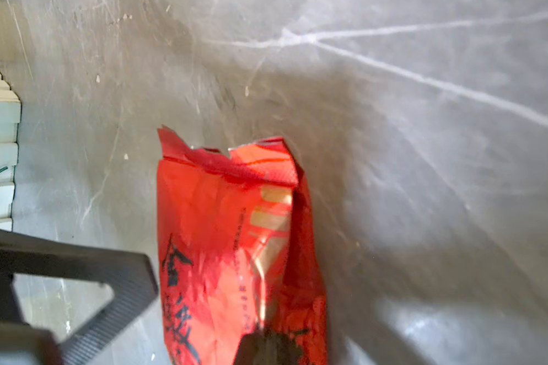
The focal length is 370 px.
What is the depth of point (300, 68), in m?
0.115
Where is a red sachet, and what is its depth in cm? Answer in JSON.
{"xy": [241, 278], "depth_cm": 9.7}
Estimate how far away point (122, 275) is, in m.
0.131
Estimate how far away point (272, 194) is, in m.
0.101
